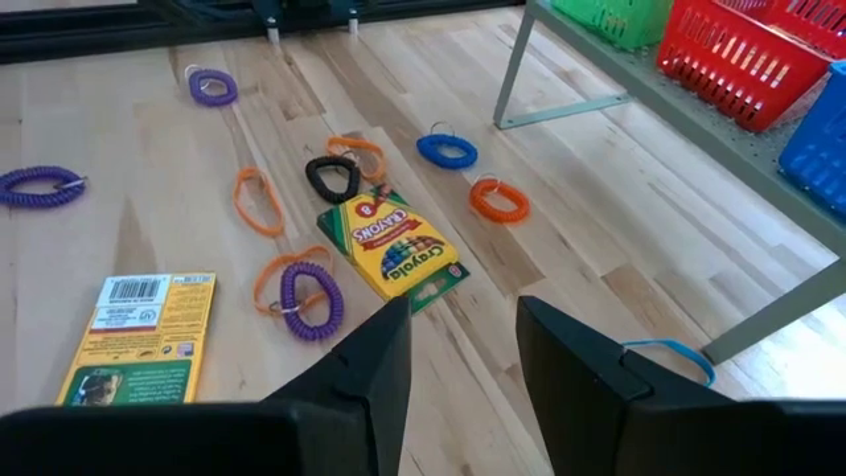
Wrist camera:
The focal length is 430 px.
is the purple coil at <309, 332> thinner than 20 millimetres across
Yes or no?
no
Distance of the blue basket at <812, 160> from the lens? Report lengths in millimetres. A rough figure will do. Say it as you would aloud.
two hundred twenty-nine millimetres
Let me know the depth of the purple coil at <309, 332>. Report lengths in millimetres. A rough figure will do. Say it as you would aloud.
two hundred eighty-seven millimetres
